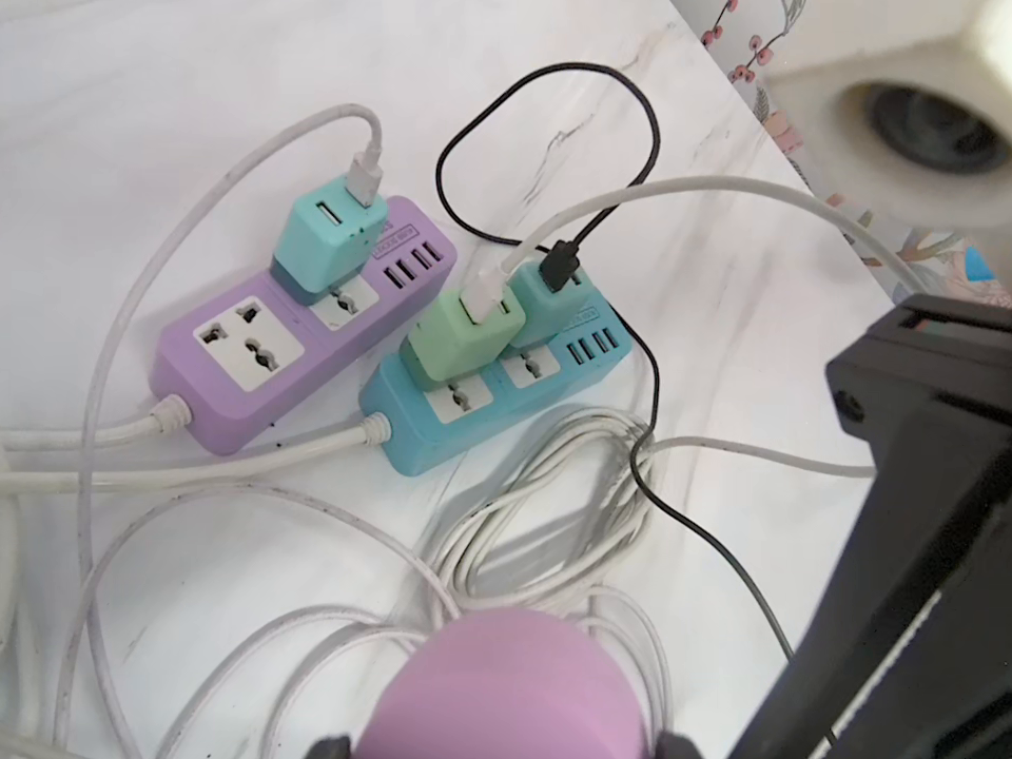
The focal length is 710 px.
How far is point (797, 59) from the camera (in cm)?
8.8
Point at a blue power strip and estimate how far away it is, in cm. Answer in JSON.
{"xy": [443, 420], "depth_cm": 32.6}
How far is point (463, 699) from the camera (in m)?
0.084
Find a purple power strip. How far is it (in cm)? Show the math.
Position in the image: (253, 350)
Edge pixels: (266, 270), (341, 370)
Size in the image = sqrt((341 - 266)^2 + (370 - 270)^2) = 125 px
True size: about 5.4 cm
Depth = focal length * true size / size in the image = 710 * 5.4 / 125 = 30.7 cm
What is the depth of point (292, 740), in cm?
26.1
